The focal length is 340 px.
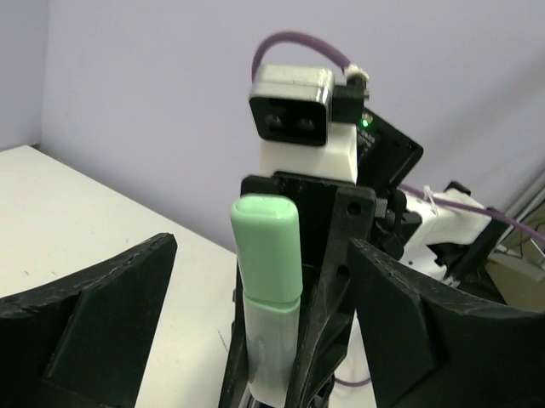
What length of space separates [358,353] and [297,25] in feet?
2.100

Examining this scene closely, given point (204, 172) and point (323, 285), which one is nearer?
point (323, 285)

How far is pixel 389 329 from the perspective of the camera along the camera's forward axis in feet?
0.312

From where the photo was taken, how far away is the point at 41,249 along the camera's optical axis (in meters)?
0.575

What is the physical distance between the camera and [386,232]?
297 millimetres

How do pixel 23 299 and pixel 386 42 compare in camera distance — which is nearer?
pixel 23 299

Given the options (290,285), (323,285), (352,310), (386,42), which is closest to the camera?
(290,285)

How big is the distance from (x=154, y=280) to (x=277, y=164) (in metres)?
0.106

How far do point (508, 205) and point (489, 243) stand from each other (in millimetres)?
236

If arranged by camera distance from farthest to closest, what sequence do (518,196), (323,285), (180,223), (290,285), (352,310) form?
(180,223)
(518,196)
(352,310)
(323,285)
(290,285)

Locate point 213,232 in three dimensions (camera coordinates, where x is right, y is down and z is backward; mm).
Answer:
(-144, 62, -818)

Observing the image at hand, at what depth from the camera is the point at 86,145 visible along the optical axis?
0.802m

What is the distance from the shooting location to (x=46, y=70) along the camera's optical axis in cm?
74.5

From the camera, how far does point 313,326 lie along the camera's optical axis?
15.8cm

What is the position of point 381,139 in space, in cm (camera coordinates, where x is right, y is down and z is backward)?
(8.0, -4.9, -24.4)

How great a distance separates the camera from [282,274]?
125mm

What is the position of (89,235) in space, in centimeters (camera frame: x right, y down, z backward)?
(-35.5, 5.4, -64.6)

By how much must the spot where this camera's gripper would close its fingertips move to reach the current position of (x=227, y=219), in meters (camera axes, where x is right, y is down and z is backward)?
(-0.100, 0.013, -0.644)

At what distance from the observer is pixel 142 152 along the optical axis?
0.773m

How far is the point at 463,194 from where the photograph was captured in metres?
0.459

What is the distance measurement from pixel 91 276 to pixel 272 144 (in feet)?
0.432

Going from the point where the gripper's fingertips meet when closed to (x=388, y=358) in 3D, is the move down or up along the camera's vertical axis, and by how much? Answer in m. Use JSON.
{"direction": "down", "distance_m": 0.027}

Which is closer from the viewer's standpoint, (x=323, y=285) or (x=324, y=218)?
(x=323, y=285)

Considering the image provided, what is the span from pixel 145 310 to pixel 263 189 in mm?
90

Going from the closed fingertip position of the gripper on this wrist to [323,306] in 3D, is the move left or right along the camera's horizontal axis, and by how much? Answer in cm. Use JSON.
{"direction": "right", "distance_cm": 3.1}

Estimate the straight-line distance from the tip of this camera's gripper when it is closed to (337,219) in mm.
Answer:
49

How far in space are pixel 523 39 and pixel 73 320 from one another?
0.675 metres
